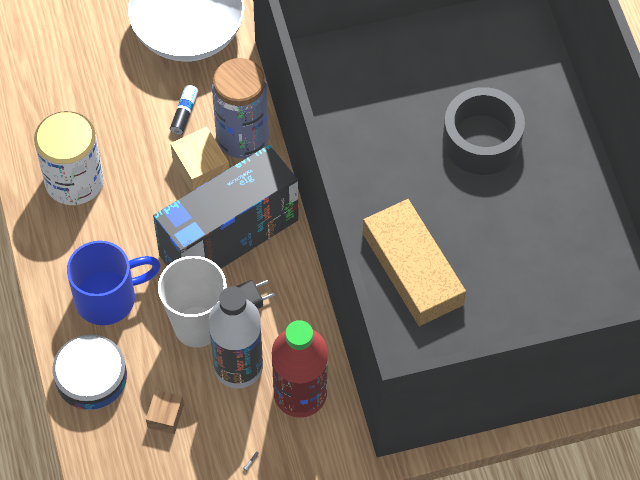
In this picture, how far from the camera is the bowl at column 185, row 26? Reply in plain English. I'd estimate 248 centimetres.
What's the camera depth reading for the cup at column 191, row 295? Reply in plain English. It's 227 centimetres away.
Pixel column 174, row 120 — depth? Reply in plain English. Looks like 240 centimetres.
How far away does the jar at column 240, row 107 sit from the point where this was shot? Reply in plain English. The camera is 228 centimetres from the jar at column 240, row 107.
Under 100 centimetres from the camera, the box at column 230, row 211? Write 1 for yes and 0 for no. 0
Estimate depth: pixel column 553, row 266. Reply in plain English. It's about 232 centimetres away.
